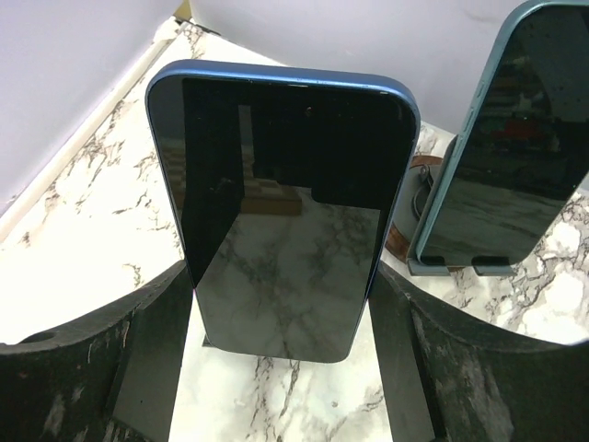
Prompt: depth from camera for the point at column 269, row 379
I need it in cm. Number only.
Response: 22.7

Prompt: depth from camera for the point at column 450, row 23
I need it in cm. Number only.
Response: 26.6

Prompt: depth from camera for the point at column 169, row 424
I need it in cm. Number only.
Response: 11.7

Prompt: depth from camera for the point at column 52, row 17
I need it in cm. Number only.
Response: 23.6

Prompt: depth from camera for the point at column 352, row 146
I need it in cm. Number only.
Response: 9.5

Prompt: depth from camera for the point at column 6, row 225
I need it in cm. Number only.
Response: 25.4

